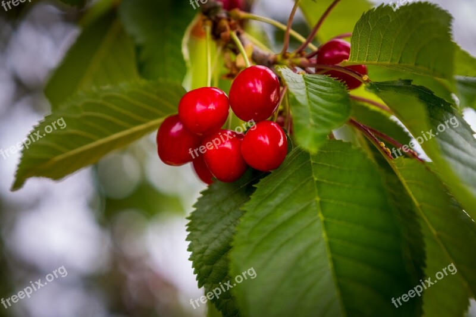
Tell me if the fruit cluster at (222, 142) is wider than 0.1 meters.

no

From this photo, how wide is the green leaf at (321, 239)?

0.056 meters

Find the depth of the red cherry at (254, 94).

0.204 meters

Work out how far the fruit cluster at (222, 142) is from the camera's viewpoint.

0.215 meters

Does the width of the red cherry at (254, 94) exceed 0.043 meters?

no

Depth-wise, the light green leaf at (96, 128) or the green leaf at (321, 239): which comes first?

the green leaf

